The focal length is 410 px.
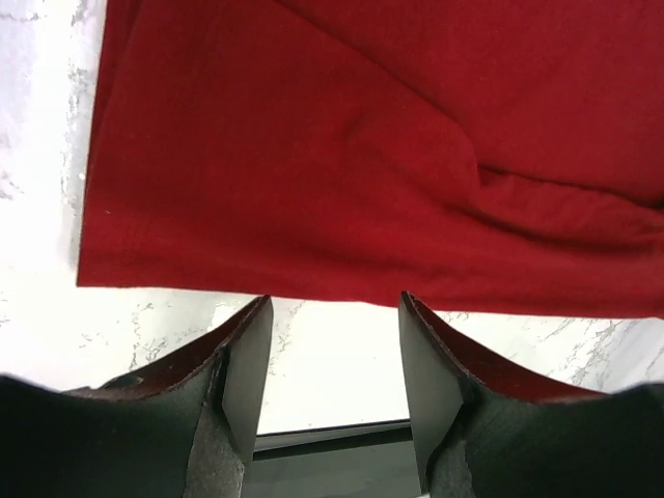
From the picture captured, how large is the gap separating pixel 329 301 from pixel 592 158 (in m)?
0.205

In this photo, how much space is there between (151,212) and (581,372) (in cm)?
50.8

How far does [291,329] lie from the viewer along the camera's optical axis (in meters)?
0.263

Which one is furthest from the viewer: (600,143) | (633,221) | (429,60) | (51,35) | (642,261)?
(642,261)

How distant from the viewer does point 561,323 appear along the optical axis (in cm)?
39.5

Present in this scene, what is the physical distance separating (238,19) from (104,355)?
184 mm

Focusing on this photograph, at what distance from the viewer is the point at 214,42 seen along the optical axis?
154mm

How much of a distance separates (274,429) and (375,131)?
0.786 ft

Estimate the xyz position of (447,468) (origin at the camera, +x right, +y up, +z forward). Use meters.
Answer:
(0.023, -0.045, 0.083)

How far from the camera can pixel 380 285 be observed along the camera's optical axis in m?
0.255

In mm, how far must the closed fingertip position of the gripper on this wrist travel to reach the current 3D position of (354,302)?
124

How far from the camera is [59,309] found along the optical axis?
19.7cm

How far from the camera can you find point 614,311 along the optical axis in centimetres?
39.6

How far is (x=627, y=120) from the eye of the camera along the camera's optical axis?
10.62 inches

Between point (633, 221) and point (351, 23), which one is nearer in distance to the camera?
point (351, 23)

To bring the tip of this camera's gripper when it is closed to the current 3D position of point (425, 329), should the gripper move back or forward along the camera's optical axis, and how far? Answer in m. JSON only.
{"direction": "back", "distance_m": 0.043}

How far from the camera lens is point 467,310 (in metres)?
0.307

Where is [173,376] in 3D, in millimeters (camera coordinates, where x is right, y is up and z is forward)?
(-31, -24, 76)

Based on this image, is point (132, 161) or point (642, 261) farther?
point (642, 261)

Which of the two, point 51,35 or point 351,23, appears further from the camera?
point 351,23

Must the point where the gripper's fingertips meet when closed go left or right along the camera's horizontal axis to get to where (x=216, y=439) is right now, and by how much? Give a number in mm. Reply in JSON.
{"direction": "left", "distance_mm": 23}

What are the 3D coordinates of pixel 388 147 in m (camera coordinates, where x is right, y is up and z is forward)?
(0.026, 0.053, 0.208)

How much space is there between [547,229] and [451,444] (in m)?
0.250

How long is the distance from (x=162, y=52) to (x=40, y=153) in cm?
6.3

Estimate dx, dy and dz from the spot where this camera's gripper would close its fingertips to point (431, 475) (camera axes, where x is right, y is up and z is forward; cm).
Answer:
(2.4, -3.6, -5.2)

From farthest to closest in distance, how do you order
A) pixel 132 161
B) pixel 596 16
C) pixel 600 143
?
pixel 600 143 > pixel 596 16 > pixel 132 161

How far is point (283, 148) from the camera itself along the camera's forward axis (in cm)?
19.0
